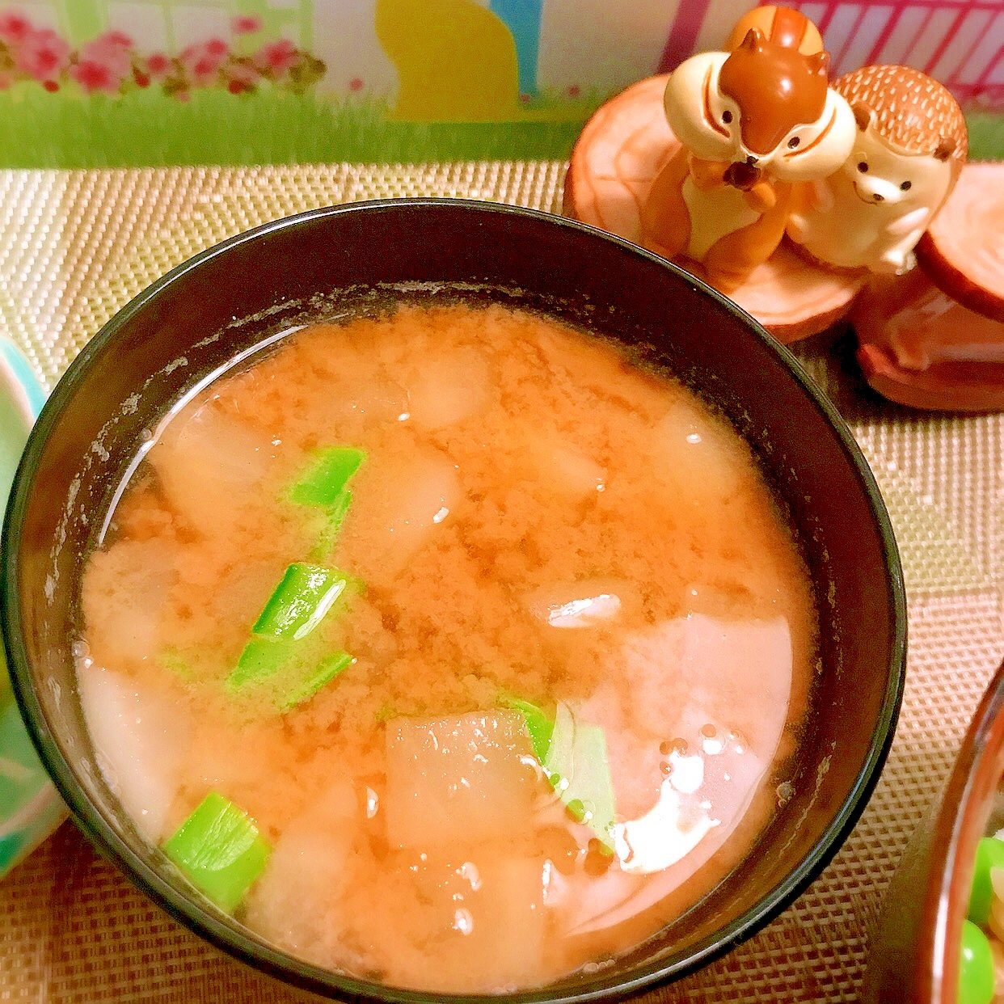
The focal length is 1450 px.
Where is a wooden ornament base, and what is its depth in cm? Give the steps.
Position in the image: (629, 183)
Edge pixels: (584, 128), (830, 324)
Size in pixels = √((830 − 584)² + (324 − 128)²) = 315 px
Physical size ≈ 5.5 cm
Distance from the camera = focal length × physical size ÷ size in pixels = 1450 × 5.5 ÷ 315 = 25.3 cm
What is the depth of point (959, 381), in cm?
25.0
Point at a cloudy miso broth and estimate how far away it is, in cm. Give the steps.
Position in the image: (449, 647)
Edge pixels: (82, 606), (805, 692)
Size in pixels = √((805 − 82)² + (692 − 606)²) = 728 px
Physical size ≈ 10.0 cm
Distance from the camera = focal length × physical size ÷ size in pixels = 1450 × 10.0 ÷ 728 = 19.9 cm
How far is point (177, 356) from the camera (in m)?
0.213
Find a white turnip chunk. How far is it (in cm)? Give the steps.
Position in the image: (307, 878)
Edge pixels: (285, 948), (339, 779)
Size in pixels = √((339 − 285)² + (948 − 779)²) = 177 px
Physical size ≈ 2.3 cm
Distance from the camera = focal length × physical size ÷ size in pixels = 1450 × 2.3 ÷ 177 = 18.8 cm
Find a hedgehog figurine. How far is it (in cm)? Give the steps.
Position in the image: (884, 173)
Edge pixels: (838, 267), (929, 78)
Size in pixels = √((929 − 838)² + (267 − 78)²) = 210 px
Physical size ≈ 3.2 cm
Distance from the camera = focal length × physical size ÷ size in pixels = 1450 × 3.2 ÷ 210 = 22.1 cm
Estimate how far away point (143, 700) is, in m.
0.194
